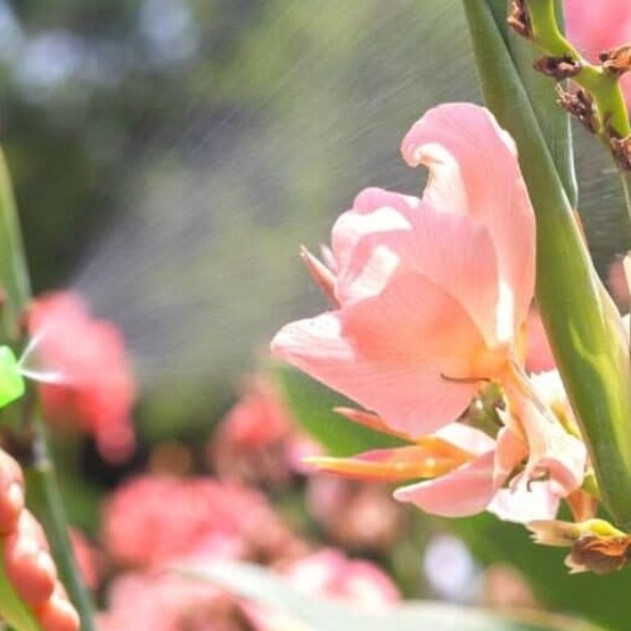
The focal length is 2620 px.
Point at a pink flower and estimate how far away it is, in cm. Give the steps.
Location: (441, 320)
Endpoints: (420, 121), (458, 513)
Size in pixels = √((458 − 420)² + (513 − 121)²) = 394 px
Actual size ≈ 9.3 cm
Depth = focal length × actual size / size in pixels = 2620 × 9.3 / 394 = 61.8 cm
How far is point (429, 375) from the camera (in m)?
0.631
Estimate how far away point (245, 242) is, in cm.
74.8
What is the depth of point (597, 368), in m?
0.606
